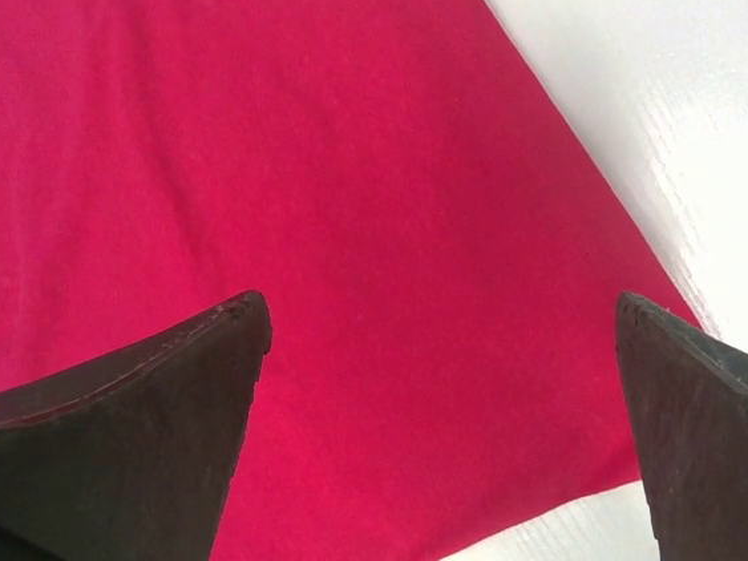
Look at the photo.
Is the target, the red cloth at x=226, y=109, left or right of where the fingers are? Left
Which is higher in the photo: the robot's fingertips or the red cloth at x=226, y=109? The red cloth at x=226, y=109
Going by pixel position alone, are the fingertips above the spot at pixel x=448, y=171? No
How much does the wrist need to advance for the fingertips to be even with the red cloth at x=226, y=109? 125 millimeters
